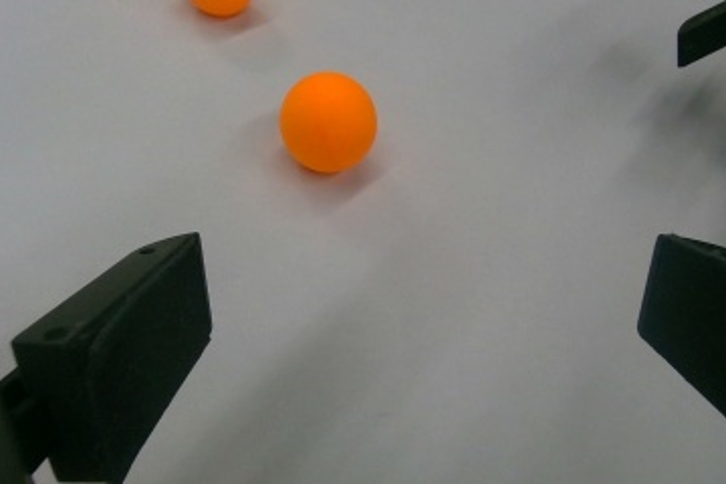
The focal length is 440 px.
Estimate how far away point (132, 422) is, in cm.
6.6
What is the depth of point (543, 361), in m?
0.17
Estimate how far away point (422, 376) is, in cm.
15.6
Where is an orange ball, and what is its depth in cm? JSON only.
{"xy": [327, 115], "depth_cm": 16.7}
